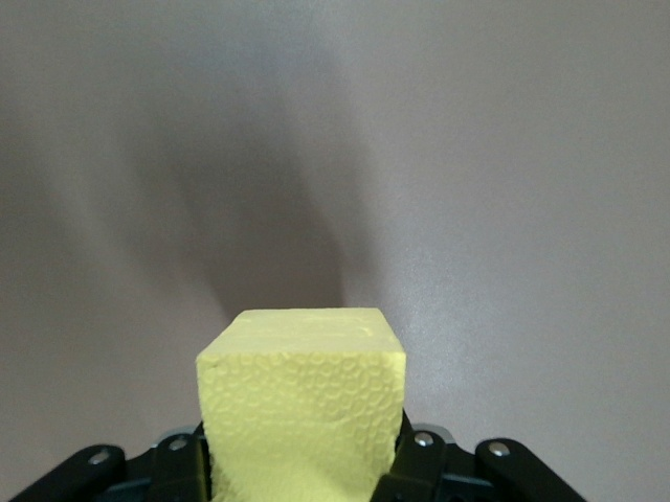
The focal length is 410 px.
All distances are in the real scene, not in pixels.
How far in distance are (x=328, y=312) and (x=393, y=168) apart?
100 millimetres

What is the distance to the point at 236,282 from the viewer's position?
23.0cm

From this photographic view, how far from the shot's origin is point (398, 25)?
217 mm

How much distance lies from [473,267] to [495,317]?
32 millimetres

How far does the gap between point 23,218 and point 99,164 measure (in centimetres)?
5.4

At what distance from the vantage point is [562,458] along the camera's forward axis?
24.0 cm

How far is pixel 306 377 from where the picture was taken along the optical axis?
0.356ft

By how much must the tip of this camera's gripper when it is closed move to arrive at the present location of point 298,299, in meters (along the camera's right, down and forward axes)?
(-0.011, -0.033, 0.068)

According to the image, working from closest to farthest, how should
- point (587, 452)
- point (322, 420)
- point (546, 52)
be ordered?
point (322, 420)
point (546, 52)
point (587, 452)

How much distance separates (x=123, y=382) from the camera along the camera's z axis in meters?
0.236

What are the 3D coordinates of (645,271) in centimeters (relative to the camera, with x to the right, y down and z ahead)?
(17.6, 1.1, 22.9)

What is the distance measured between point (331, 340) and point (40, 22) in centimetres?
23.8

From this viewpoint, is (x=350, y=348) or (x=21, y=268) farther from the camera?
(x=21, y=268)

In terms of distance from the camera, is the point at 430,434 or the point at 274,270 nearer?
the point at 430,434

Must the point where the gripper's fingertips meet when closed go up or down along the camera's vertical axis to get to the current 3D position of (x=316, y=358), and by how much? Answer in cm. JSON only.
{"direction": "up", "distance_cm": 3.1}

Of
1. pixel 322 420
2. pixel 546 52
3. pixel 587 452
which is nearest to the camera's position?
pixel 322 420

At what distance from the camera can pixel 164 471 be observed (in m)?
0.100

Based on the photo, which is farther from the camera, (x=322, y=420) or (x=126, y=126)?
(x=126, y=126)

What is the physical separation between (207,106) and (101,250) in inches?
4.01

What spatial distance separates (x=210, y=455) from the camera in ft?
0.365

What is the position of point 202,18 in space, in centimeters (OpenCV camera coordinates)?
(-7.3, -12.7, 21.7)

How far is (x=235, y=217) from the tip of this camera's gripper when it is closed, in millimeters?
112

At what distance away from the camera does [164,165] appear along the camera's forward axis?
224mm

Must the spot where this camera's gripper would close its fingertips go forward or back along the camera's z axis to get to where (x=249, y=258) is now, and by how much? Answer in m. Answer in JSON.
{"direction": "forward", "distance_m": 0.065}

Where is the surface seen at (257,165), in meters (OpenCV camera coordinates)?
(-0.045, -0.048, 0.224)

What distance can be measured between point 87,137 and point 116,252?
6.6cm

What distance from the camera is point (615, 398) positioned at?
23.6 cm
